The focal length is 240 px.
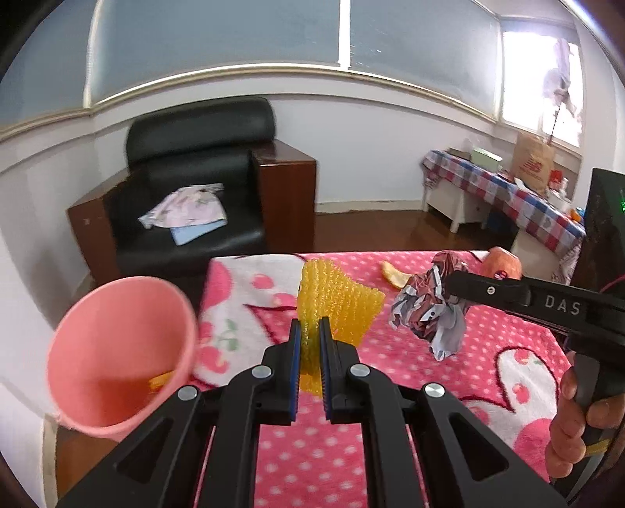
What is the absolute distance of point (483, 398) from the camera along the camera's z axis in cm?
18.3

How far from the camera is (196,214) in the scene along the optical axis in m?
0.770

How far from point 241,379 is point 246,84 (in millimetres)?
1423

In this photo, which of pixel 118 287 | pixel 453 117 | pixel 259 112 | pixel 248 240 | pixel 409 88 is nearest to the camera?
pixel 118 287

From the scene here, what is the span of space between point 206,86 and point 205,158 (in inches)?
17.95

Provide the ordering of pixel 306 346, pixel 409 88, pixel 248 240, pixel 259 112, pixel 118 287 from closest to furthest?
pixel 306 346 < pixel 118 287 < pixel 248 240 < pixel 259 112 < pixel 409 88

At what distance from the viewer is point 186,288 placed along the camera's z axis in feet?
2.541

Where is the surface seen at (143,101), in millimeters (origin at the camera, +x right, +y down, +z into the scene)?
(-931, -913, 861)

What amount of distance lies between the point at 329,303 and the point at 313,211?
0.692 m

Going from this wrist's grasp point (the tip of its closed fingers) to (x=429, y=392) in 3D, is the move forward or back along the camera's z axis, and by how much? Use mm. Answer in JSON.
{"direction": "back", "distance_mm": 67}

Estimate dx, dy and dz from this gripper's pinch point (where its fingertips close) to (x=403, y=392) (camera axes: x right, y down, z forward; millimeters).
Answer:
(33, 11, -58)

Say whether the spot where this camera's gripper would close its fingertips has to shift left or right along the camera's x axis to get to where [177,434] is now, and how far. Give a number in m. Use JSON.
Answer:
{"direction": "left", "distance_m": 0.037}

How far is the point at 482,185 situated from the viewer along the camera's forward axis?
119.1 centimetres

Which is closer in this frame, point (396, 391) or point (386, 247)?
point (396, 391)

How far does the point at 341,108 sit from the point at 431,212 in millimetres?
1160

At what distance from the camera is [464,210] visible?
58.40 inches

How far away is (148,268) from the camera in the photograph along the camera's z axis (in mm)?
664

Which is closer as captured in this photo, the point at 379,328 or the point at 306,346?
the point at 306,346

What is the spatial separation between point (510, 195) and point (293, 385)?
5.071 ft

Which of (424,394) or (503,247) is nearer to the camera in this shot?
(424,394)

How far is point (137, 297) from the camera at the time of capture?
272 mm

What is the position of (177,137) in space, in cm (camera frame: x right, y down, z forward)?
(-66.0, -63.3, 93.9)

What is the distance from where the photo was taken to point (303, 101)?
1183 mm

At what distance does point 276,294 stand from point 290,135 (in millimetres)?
1287

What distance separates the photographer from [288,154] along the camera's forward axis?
2.669 feet

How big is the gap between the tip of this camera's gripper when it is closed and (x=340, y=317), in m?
0.019

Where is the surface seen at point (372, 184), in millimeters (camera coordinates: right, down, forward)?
(450, -588, 1642)
